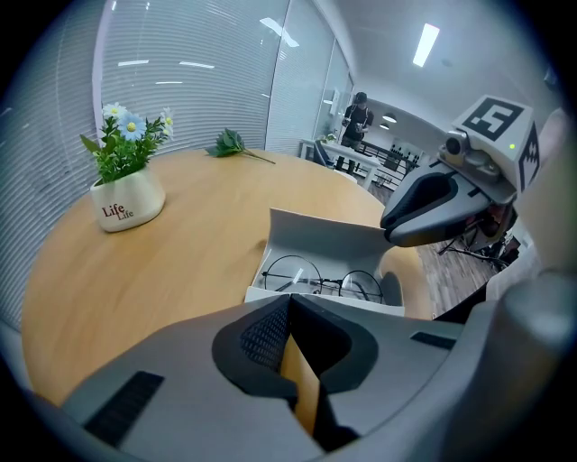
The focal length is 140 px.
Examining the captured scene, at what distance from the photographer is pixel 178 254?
140 mm

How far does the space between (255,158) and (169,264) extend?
1.704 ft

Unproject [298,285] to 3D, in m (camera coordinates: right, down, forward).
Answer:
(0.011, 0.059, 0.141)

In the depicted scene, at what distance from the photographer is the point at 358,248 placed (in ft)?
0.51

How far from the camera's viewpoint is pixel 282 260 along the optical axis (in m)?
0.16

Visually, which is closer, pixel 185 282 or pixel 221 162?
pixel 185 282

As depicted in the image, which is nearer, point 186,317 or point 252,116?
point 186,317

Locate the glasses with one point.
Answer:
[326, 284]

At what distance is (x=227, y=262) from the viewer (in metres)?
0.15

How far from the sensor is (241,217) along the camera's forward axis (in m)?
0.21

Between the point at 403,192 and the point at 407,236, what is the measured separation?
2.32 inches

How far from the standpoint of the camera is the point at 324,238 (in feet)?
0.50

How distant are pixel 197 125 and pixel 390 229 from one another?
39.45 inches

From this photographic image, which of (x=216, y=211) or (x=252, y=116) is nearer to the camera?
(x=216, y=211)

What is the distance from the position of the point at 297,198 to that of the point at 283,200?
0.04 m

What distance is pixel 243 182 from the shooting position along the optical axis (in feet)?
1.04

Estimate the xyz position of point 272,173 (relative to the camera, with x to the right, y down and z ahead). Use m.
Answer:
(-0.048, -0.176, 0.395)

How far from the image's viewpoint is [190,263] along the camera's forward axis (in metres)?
0.14
